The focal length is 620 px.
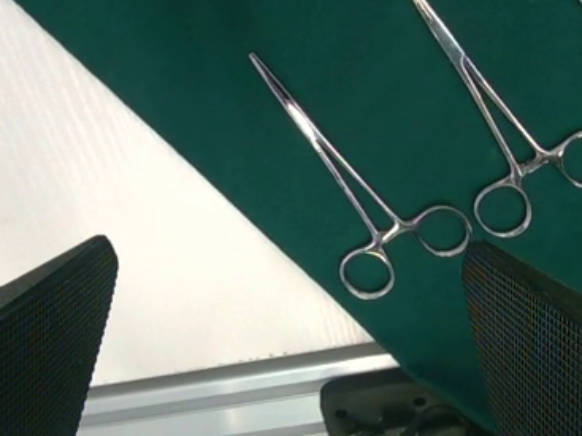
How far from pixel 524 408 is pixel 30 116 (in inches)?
8.80

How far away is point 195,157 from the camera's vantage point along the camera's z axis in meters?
0.264

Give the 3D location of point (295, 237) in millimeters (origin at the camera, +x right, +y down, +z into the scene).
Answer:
(2, 8, 282)

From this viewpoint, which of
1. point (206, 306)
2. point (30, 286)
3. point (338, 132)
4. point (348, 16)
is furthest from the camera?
point (206, 306)

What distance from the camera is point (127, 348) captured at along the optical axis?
32.1 centimetres

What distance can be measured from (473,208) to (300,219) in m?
0.076

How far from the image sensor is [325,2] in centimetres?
22.8

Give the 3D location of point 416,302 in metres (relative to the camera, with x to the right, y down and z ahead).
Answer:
(0.059, 0.039, 0.297)

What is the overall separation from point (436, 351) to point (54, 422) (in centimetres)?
22.9

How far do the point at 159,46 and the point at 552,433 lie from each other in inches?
7.71

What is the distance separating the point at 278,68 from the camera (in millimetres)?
242

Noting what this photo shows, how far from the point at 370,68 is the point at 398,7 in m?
0.026

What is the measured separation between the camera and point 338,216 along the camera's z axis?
0.275 meters

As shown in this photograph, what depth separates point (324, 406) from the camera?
1.085 feet

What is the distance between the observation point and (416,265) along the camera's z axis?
0.287m

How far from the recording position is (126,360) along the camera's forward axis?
0.325 m

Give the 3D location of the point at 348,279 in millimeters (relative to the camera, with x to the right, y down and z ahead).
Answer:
(27, 28, 292)

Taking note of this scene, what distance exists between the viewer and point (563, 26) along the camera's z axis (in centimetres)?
22.9

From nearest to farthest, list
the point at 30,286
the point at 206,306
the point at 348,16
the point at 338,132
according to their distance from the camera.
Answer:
the point at 30,286 → the point at 348,16 → the point at 338,132 → the point at 206,306

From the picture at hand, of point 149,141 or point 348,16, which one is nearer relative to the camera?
point 348,16

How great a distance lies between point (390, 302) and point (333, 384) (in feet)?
0.197

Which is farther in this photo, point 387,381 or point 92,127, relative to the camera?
point 387,381

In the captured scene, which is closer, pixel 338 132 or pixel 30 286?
pixel 30 286
